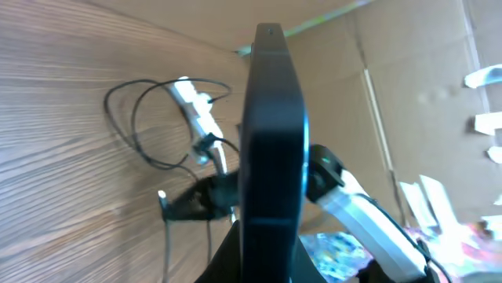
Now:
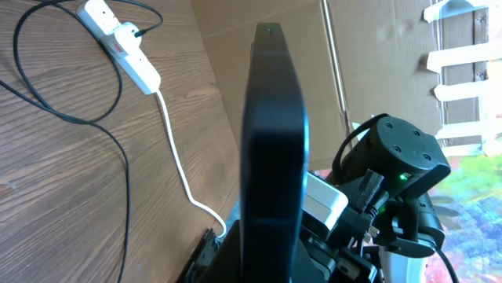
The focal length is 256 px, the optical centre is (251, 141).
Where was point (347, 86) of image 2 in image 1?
[392, 146]
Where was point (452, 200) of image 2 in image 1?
out of view
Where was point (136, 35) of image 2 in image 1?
[208, 102]
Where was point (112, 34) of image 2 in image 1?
[191, 102]
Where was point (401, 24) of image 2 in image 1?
[443, 89]
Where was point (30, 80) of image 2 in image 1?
[137, 135]
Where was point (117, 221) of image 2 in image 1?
[179, 254]
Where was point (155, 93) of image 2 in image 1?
[217, 149]
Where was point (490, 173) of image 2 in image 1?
out of view
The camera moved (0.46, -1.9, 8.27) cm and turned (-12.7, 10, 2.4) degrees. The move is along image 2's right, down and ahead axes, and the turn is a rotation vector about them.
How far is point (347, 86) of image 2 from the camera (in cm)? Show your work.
Same point in image 1: (392, 146)
Lens distortion: small
Corrected for the turn = (392, 146) rotated by (12.7, -10, -2.4) degrees = (340, 85)
Disparity in x = 340 - 347 = -7 px, too small to triangulate
Estimated depth: about 90.2 cm
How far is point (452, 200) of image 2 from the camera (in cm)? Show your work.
Same point in image 1: out of view, so can't triangulate
Estimated depth: about 97.9 cm
